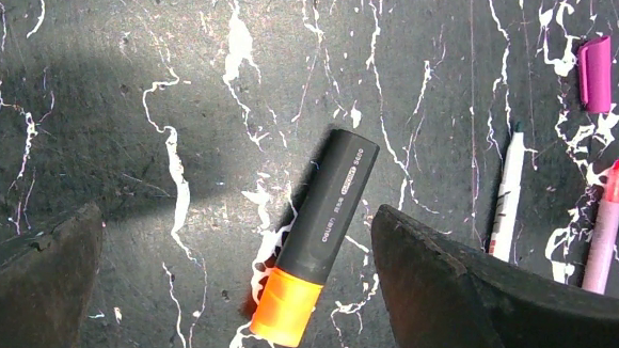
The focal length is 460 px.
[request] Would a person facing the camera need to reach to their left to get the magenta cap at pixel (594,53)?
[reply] yes
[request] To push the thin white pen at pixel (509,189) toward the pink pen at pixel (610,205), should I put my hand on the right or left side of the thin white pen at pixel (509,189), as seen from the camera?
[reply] left
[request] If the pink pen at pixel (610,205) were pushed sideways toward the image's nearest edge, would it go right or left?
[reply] right
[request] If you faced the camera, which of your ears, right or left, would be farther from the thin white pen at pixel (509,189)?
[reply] right
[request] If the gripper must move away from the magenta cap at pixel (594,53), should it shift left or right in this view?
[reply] left
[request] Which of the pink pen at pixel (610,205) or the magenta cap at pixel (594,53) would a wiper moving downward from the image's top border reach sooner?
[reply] the magenta cap
